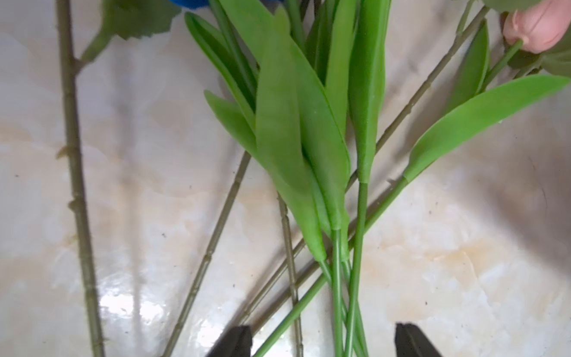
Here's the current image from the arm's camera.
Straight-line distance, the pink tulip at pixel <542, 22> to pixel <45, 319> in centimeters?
31.1

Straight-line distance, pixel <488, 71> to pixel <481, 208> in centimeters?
9.2

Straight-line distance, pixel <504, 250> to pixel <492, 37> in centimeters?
15.0

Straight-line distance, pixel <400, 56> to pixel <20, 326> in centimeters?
23.7

